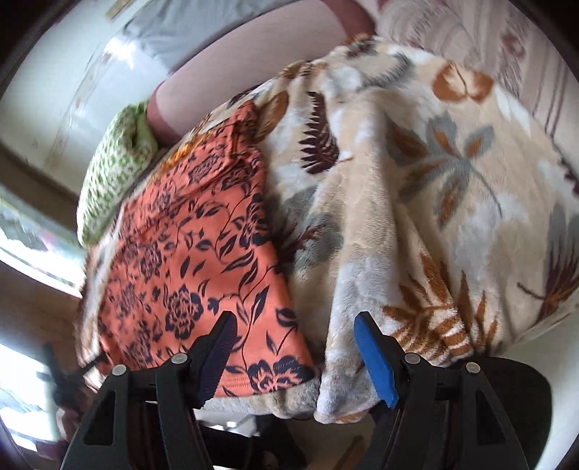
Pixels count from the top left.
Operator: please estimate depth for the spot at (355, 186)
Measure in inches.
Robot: around 7.2 inches
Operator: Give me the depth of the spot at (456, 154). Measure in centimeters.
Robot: around 16.4 centimeters
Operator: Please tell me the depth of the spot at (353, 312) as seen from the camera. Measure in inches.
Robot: around 6.0 inches
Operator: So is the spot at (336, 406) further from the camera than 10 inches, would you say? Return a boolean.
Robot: false
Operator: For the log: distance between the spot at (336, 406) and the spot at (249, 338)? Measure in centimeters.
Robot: around 9.7 centimeters
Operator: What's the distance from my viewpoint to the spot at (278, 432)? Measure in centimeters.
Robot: around 47.7 centimeters
